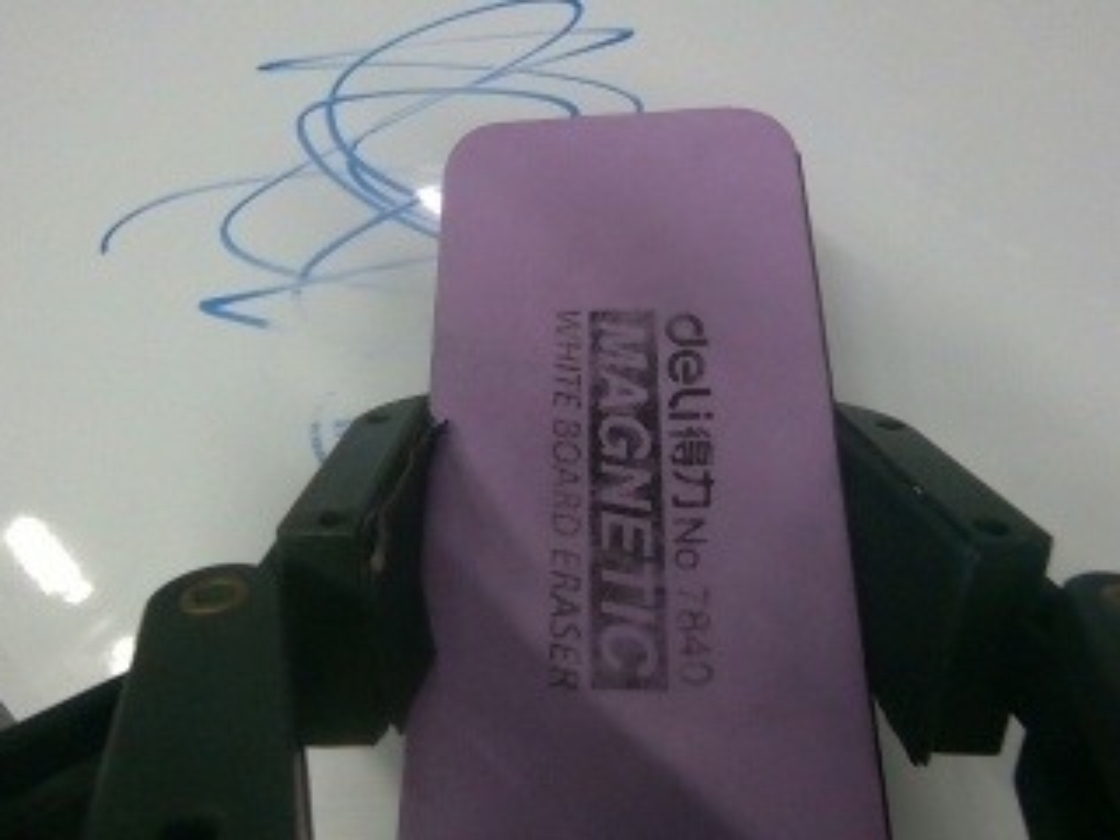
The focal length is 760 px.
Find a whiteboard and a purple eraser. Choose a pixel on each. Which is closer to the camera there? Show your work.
Whiteboard: pixel (124, 183), depth ~ 14.6 cm
Purple eraser: pixel (638, 708), depth ~ 7.5 cm
Compare the depths: 7.5 < 14.6
Closer: purple eraser
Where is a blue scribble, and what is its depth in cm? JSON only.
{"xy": [519, 78], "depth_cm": 15.1}
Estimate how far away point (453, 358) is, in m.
0.087
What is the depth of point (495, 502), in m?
0.082
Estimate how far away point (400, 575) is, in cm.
7.4
